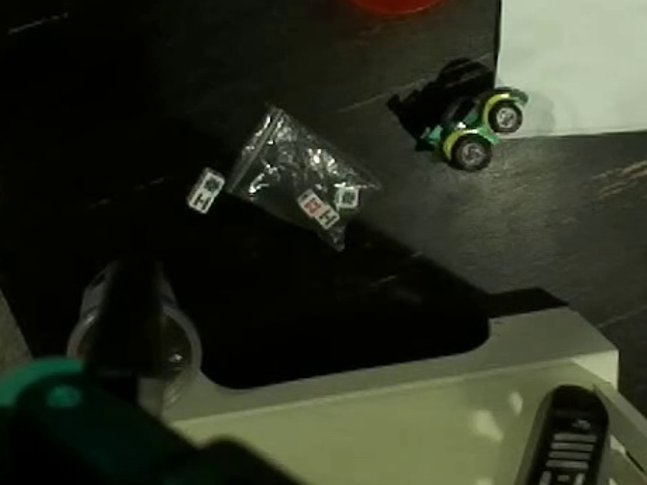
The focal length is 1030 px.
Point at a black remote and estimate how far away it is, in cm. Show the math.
Location: (570, 421)
Endpoints: (532, 445), (600, 461)
Size in the image = sqrt((600 - 532)^2 + (461 - 445)^2) = 70 px
Real size: about 5.8 cm
Distance from the camera = focal length * real size / size in the image = 1030 * 5.8 / 70 = 85.3 cm
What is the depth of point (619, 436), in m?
0.837
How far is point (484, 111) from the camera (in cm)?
81.3
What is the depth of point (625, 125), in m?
0.888
